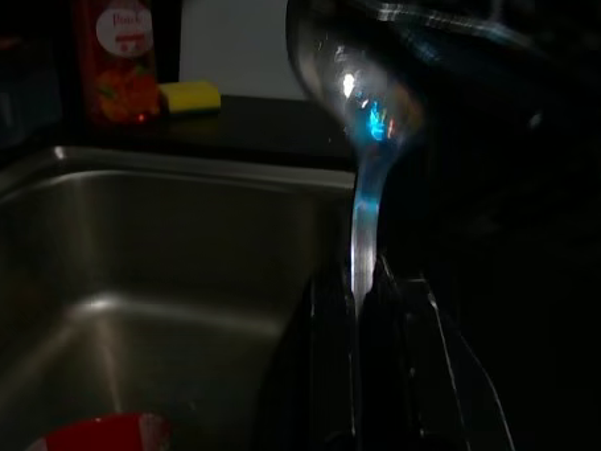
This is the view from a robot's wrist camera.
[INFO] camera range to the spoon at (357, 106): 11.2 centimetres
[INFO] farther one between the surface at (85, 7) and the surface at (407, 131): The surface at (85, 7)
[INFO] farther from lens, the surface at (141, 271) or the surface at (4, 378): The surface at (141, 271)
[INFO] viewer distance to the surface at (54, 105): 64.3 centimetres
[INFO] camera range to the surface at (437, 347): 7.6 centimetres
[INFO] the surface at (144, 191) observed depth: 60.2 centimetres
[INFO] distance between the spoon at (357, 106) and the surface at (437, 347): 5.6 centimetres
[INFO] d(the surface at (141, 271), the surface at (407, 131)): 56.7 centimetres
